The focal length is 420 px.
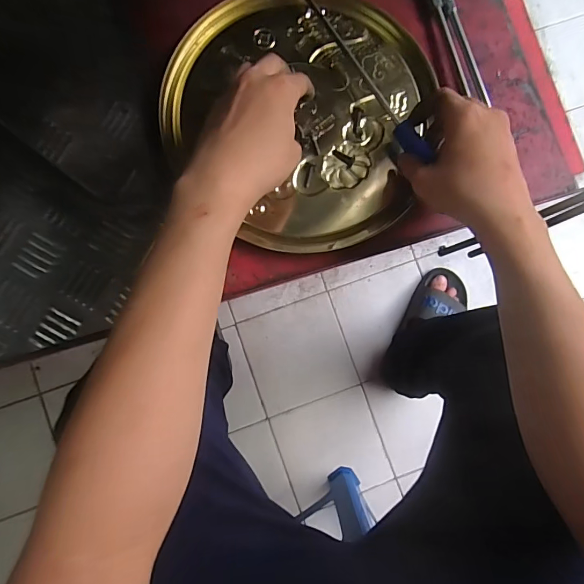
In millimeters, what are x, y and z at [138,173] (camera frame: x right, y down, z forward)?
(-142, -110, 387)

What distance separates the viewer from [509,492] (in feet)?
1.354

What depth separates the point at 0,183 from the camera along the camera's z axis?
38.4 cm

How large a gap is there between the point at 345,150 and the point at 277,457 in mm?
621

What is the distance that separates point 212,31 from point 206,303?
28.4 cm

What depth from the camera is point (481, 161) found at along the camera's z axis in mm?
302

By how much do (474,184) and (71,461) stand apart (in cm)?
31.5

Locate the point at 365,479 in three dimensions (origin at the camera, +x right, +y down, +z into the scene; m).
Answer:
(0.142, 0.364, 0.812)

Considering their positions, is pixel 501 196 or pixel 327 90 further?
pixel 327 90

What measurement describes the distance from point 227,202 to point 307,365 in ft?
1.997

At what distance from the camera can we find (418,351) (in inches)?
27.58

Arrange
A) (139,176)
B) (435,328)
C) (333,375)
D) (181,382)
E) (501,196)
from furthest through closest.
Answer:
(333,375) → (435,328) → (139,176) → (501,196) → (181,382)

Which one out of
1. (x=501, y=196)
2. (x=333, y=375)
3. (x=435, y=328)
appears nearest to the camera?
(x=501, y=196)

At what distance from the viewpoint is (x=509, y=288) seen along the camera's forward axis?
0.988ft

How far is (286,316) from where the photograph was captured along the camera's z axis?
2.745 ft

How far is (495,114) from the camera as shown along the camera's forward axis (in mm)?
312

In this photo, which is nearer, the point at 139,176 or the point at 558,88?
the point at 139,176

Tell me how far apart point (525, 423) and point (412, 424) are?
520 millimetres

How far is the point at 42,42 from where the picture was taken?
425mm

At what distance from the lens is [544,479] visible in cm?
31.6

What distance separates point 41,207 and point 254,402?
552 mm

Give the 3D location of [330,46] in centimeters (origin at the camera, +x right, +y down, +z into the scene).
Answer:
(3.8, -23.7, 40.5)

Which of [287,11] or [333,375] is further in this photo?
[333,375]
